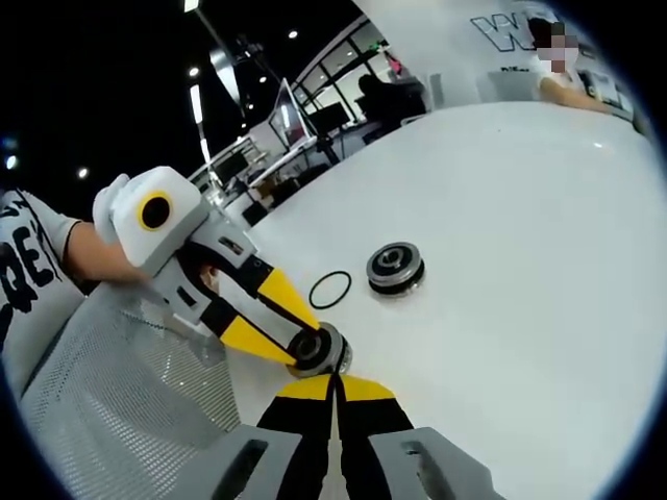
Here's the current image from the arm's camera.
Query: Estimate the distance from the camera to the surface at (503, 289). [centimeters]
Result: approximately 10.8 centimeters
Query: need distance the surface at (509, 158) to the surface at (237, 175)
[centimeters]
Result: approximately 351.0 centimeters
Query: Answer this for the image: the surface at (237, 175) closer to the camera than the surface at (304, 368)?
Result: no
